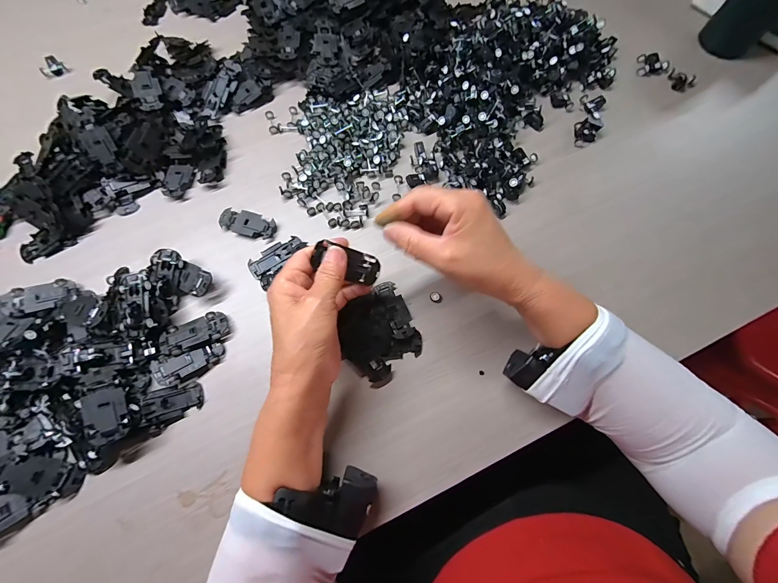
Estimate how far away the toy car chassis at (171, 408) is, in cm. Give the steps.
Edges: (139, 427), (202, 387)
Real size ≈ 7.4 cm
Apparent size = √((202 - 139)² + (427 - 387)²) = 75 px
Focal length ≈ 330 px
Depth = focal length × real size / apparent size = 330 × 7.4 / 75 = 32.6 cm
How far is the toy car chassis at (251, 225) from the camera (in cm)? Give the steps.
Edges: (219, 217), (276, 232)
Real size ≈ 7.0 cm
Apparent size = √((276 - 219)² + (232 - 217)²) = 59 px
Depth = focal length × real size / apparent size = 330 × 7.0 / 59 = 39.2 cm
